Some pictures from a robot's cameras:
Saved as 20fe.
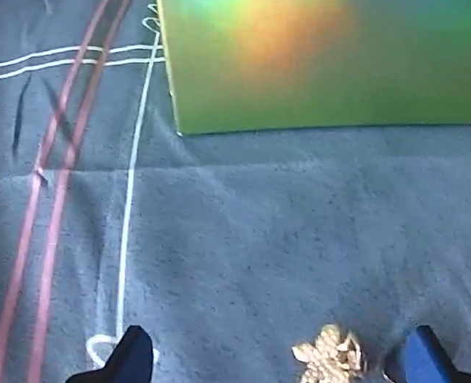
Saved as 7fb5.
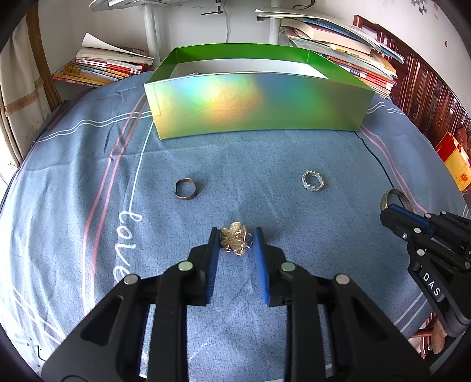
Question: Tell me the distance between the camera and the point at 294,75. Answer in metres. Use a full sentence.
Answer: Measured from the camera, the point at 294,75 is 0.147 m away.

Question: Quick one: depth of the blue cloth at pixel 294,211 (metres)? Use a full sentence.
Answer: Looking through the camera, the blue cloth at pixel 294,211 is about 0.143 m away.

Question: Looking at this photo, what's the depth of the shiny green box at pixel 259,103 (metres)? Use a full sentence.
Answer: The depth of the shiny green box at pixel 259,103 is 0.171 m.

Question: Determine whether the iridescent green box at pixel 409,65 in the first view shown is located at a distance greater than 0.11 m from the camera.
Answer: Yep

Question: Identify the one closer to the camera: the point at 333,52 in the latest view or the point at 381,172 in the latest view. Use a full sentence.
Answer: Checking the point at 333,52 in the latest view against the point at 381,172 in the latest view, the one with less depth is the point at 381,172 in the latest view.

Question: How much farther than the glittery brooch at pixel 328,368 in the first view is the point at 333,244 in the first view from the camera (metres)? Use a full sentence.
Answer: Taking the glittery brooch at pixel 328,368 in the first view as the reference, the point at 333,244 in the first view is farther away by 0.039 m.

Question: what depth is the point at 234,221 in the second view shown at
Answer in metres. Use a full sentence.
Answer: The depth of the point at 234,221 in the second view shown is 0.138 m.

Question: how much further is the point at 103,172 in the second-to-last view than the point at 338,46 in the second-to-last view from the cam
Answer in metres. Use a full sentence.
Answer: Along the optical axis, the point at 103,172 in the second-to-last view is offset behind the point at 338,46 in the second-to-last view by 0.029 m.

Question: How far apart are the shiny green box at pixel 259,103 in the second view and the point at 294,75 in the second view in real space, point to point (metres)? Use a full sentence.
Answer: A straight line from the shiny green box at pixel 259,103 in the second view to the point at 294,75 in the second view would be 0.047 m long.

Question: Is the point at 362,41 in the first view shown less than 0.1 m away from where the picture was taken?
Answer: Nope

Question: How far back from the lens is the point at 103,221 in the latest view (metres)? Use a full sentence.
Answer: As far as I can tell, the point at 103,221 in the latest view is 0.131 m from the camera.

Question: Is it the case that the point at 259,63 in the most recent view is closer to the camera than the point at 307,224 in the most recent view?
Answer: Nope

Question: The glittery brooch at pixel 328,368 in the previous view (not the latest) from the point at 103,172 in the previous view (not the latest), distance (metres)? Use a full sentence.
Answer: Going straight from the glittery brooch at pixel 328,368 in the previous view (not the latest) to the point at 103,172 in the previous view (not the latest) covers 0.125 m.

